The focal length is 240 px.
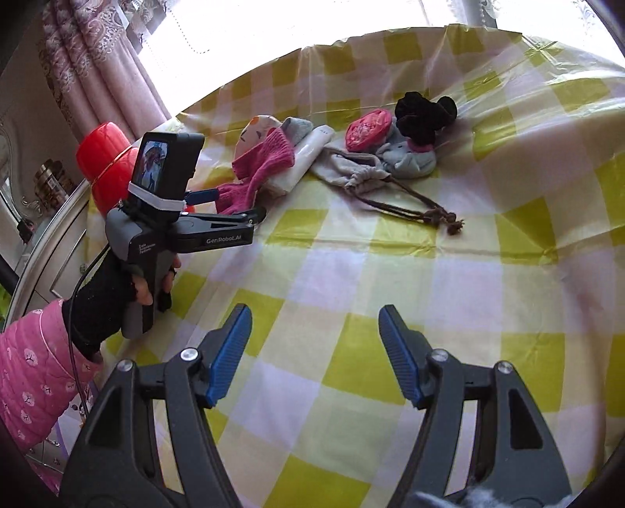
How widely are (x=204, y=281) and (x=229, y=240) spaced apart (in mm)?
76

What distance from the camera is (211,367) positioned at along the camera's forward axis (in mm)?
72

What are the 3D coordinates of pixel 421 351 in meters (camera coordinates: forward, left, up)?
(0.079, -0.041, -0.041)

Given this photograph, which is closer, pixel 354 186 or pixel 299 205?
pixel 354 186

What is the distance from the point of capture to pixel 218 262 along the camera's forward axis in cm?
26.4

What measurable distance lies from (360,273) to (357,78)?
318mm

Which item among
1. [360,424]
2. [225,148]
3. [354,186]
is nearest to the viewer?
[360,424]

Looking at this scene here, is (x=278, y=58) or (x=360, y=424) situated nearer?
(x=360, y=424)

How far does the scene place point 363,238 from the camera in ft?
0.70

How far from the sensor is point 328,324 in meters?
0.17

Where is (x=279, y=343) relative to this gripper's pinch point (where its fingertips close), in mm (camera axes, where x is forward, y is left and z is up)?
(43, 29, -40)

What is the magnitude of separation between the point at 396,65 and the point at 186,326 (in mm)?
450

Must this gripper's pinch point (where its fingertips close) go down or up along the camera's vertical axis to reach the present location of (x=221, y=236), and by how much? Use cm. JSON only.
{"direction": "up", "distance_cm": 4.4}

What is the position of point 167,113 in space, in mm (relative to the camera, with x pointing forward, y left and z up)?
(522, 427, 377)

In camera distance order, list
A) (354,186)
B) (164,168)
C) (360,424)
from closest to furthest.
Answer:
(360,424) → (164,168) → (354,186)

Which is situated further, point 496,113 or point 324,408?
point 496,113

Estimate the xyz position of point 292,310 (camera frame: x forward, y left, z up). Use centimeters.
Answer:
(18.9, 1.9, -5.3)

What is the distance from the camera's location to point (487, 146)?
17.2 cm

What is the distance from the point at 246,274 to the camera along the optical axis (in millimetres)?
236

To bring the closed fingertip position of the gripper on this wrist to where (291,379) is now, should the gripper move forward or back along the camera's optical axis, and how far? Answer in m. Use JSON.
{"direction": "forward", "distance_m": 0.020}

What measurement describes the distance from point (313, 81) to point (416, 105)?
0.22 meters

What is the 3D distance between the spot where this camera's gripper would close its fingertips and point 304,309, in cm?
5.9

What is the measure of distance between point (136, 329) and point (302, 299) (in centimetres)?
18.3

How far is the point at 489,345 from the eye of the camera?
0.373ft

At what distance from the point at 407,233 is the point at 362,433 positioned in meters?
0.16

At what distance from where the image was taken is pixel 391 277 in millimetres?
177

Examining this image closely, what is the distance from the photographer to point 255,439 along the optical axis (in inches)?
4.85
